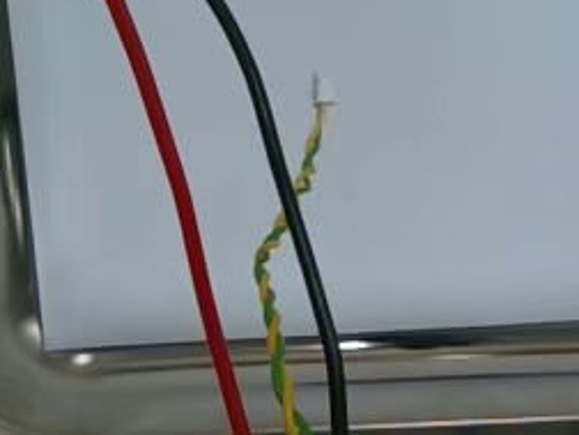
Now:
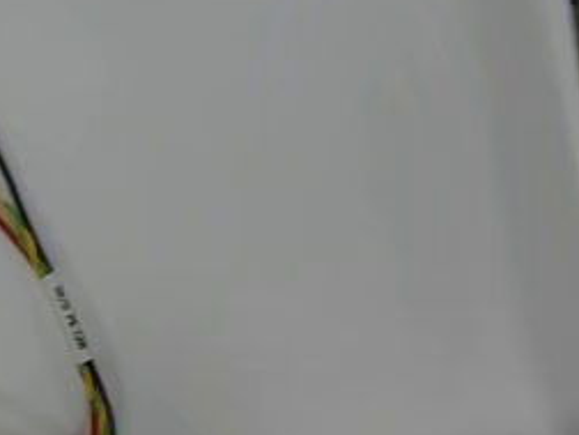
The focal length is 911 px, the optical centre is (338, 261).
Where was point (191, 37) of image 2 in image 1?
out of view
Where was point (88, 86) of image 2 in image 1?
out of view
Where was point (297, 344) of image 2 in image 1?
[492, 158]
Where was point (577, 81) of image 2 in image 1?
out of view
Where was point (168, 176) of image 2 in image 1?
out of view
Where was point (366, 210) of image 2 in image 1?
out of view
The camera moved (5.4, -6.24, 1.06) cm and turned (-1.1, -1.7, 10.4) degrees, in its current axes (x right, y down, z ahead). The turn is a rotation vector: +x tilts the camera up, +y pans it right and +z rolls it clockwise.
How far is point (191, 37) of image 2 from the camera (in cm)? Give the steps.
Same point in image 1: out of view, so can't triangulate
Estimated depth ≈ 21.5 cm
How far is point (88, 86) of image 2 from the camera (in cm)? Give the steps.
Same point in image 1: out of view, so can't triangulate
Estimated depth ≈ 21.6 cm
